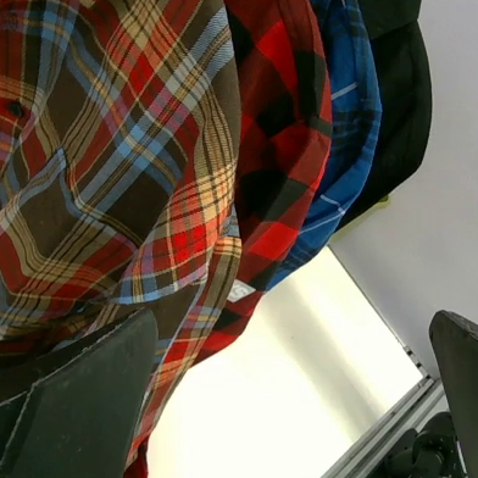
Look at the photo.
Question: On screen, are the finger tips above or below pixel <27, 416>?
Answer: In the shot, the finger tips are above pixel <27, 416>.

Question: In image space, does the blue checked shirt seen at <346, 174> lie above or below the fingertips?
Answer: The blue checked shirt seen at <346, 174> appears above the fingertips in the image.

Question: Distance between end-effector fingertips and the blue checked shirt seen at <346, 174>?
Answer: 0.243 m from the fingertips.

